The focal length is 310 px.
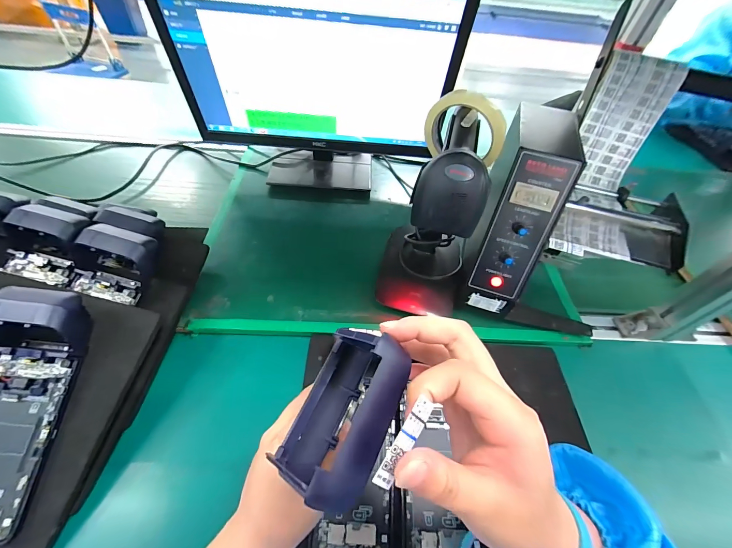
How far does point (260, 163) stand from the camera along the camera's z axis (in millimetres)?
675

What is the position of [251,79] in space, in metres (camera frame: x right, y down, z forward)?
(-0.189, -0.320, 0.515)

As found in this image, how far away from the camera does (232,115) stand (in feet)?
1.811

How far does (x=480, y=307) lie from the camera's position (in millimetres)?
451

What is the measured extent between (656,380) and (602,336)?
0.381ft

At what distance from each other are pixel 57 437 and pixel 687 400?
80.2 cm

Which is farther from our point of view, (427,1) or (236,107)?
(236,107)

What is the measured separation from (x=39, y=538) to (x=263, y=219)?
46.7cm

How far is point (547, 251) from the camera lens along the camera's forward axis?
395 mm

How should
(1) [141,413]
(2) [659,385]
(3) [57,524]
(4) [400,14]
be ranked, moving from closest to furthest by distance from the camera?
(3) [57,524], (1) [141,413], (4) [400,14], (2) [659,385]

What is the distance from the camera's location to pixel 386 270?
0.492 metres

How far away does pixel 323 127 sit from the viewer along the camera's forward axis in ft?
1.881

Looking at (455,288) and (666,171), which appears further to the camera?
(666,171)

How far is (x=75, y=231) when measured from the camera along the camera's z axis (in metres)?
0.376

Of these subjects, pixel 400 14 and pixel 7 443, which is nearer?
pixel 7 443

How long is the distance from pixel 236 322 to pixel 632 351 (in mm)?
658

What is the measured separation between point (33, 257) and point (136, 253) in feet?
0.454

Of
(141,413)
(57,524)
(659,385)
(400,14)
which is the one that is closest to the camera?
(57,524)

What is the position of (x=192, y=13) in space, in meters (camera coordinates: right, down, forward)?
(-0.238, -0.358, 0.430)

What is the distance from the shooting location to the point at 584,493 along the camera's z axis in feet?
0.764

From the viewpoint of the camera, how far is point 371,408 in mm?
142

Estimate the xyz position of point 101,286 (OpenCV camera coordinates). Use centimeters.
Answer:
(-32.6, 1.5, 38.6)

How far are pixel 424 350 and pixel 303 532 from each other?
152 mm
